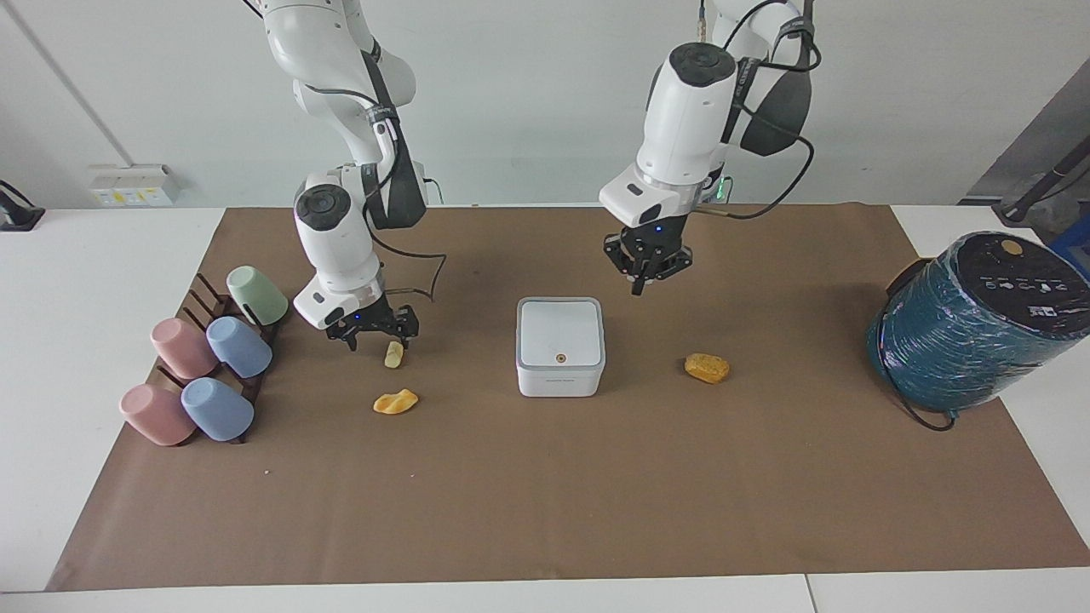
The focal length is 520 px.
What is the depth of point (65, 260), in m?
1.12
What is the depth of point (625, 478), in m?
0.88
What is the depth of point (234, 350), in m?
0.89
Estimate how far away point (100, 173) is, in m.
1.84
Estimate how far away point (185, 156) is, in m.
1.83
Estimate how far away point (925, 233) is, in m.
1.22
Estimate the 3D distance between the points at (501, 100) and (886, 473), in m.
1.45
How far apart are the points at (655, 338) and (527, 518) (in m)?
0.42
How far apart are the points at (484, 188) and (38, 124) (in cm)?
145.2
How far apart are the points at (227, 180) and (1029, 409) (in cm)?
235.6
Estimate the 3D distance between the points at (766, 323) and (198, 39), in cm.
171.6
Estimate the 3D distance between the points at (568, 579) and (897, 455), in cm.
60.7
